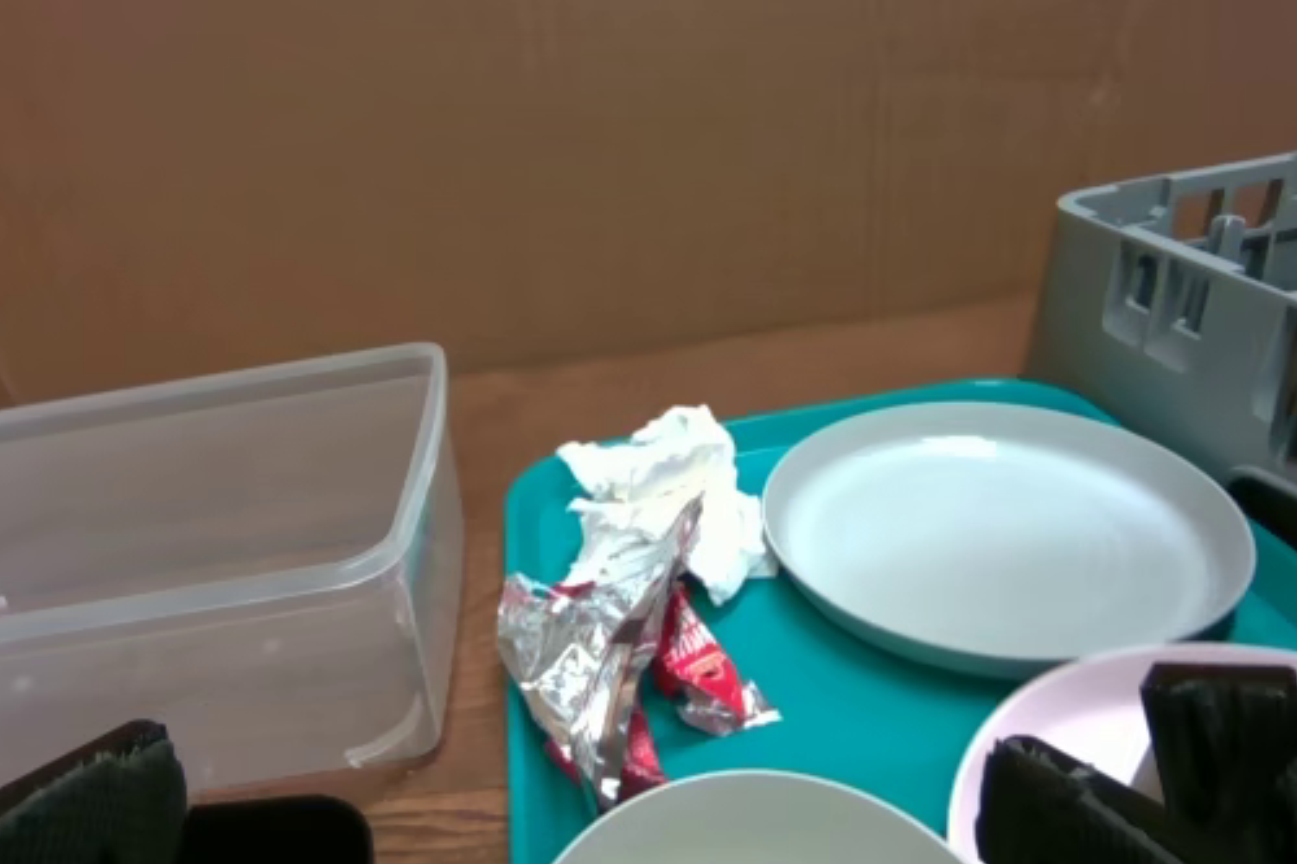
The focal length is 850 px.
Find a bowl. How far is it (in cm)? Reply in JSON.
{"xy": [779, 844], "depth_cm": 22.7}
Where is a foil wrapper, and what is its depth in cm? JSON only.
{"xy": [577, 634], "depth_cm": 29.2}
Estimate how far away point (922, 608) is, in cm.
33.6
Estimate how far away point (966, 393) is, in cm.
45.4
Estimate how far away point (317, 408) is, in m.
0.41
